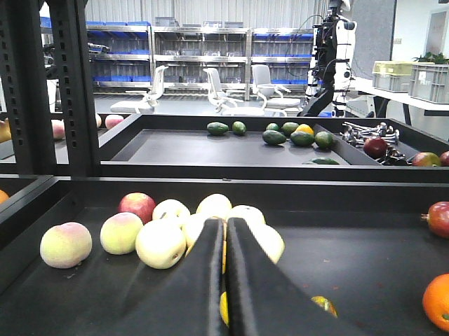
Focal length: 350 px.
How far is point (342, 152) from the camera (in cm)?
123.1
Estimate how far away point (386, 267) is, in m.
0.609
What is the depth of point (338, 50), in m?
2.228
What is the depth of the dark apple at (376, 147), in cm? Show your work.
True size ≈ 7.7 cm
Edges: (367, 138), (383, 155)
Size in the image = sqrt((383 - 367)^2 + (155 - 138)^2) = 23 px
Depth = focal length * true size / size in the image = 350 * 7.7 / 23 = 117.2 cm
